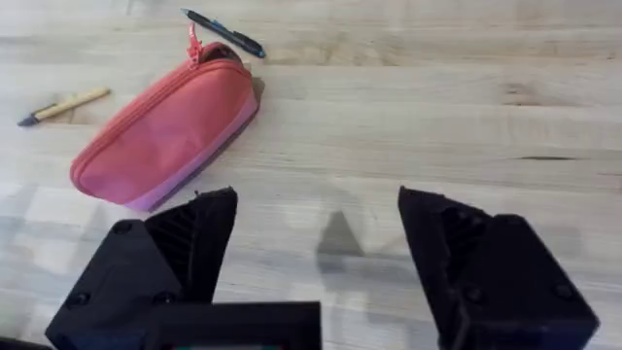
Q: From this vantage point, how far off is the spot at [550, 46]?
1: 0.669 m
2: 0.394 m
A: 2
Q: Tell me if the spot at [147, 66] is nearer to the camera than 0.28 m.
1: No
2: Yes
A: 1
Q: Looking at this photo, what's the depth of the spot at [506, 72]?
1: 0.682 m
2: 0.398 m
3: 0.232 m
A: 2
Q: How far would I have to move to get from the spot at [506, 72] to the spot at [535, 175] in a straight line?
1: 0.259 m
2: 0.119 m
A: 2
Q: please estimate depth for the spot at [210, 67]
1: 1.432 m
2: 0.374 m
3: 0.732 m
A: 2
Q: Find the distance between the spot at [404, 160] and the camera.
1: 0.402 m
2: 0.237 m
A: 1
